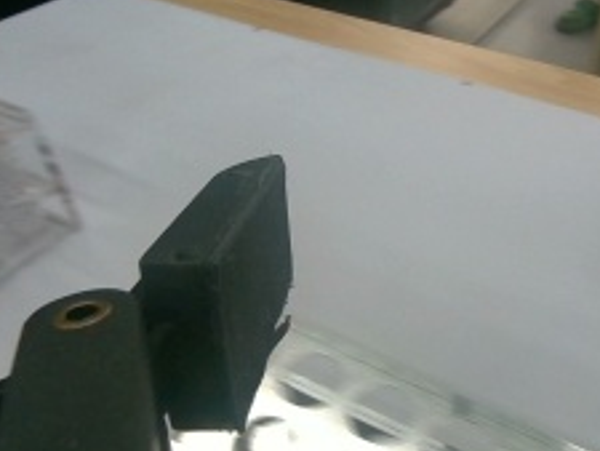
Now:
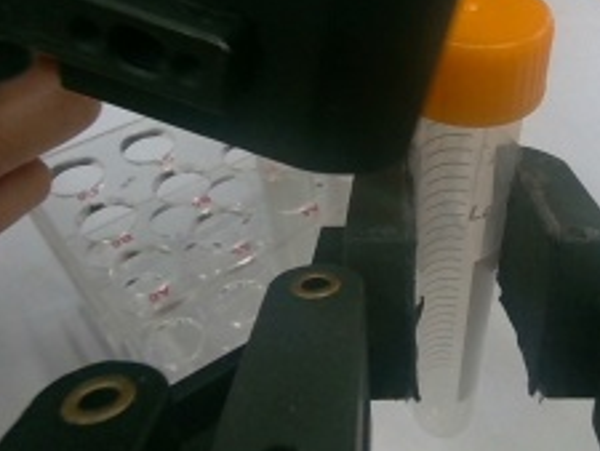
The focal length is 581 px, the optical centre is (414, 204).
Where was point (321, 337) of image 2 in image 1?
on the gripper
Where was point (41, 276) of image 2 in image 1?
out of view
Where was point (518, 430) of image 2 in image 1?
hidden
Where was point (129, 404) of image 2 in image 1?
on the gripper
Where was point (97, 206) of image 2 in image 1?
out of view
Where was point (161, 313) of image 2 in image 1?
out of view
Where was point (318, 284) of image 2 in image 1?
on the gripper
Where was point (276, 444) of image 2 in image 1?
on the gripper
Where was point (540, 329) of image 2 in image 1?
on the gripper
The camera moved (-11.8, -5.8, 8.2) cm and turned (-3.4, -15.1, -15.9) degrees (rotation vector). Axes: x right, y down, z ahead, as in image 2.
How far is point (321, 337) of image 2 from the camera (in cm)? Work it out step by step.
Match in image 1: it moves with the camera, so can't triangulate
Estimated depth ≈ 6.3 cm
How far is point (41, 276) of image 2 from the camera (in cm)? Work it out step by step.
Match in image 1: out of view, so can't triangulate
Estimated depth ≈ 23.5 cm
